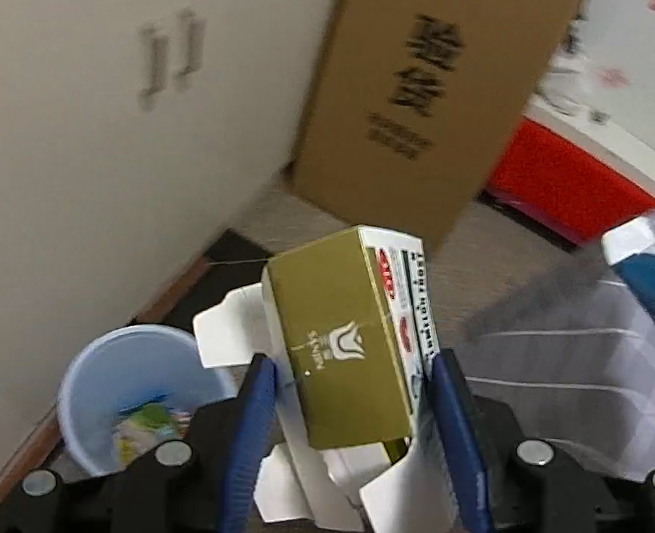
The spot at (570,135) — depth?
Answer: 1.200 metres
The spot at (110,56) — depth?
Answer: 0.441 metres
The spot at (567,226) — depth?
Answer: 1.342 metres
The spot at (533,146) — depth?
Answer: 1.229 metres
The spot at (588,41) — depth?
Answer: 1.228 metres
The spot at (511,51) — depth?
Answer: 0.778 metres
